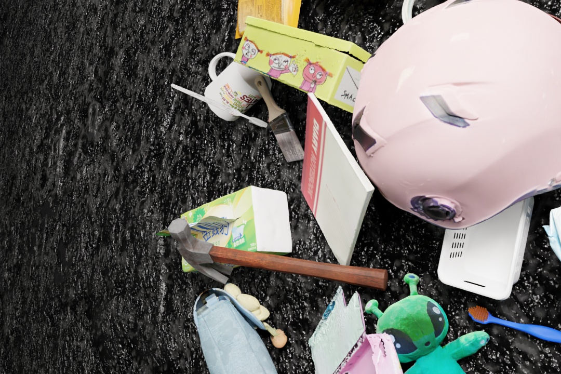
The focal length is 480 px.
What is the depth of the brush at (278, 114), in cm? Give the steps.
Edge pixels: (258, 75), (296, 160)
Physical size across the line of sight ≈ 14.7 cm
Size in the image = √((296 − 258)² + (160 − 75)²) = 93 px
Distance = focal length × physical size ÷ size in the image = 480 × 14.7 ÷ 93 = 75.9 cm
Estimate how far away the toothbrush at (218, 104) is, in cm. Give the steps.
Edge pixels: (170, 84), (267, 126)
Physical size across the line of sight ≈ 16.5 cm
Size in the image = √((267 − 170)² + (126 − 84)²) = 106 px
Distance = focal length × physical size ÷ size in the image = 480 × 16.5 ÷ 106 = 74.7 cm
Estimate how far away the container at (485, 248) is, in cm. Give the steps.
Edge pixels: (522, 200), (502, 300)
Physical size across the line of sight ≈ 11.0 cm
Size in the image = √((522 − 502)² + (300 − 200)²) = 102 px
Distance = focal length × physical size ÷ size in the image = 480 × 11.0 ÷ 102 = 51.8 cm
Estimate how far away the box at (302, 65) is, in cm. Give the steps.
Edge pixels: (239, 42), (359, 79)
Physical size across the line of sight ≈ 17.8 cm
Size in the image = √((359 − 239)² + (79 − 42)²) = 126 px
Distance = focal length × physical size ÷ size in the image = 480 × 17.8 ÷ 126 = 67.8 cm
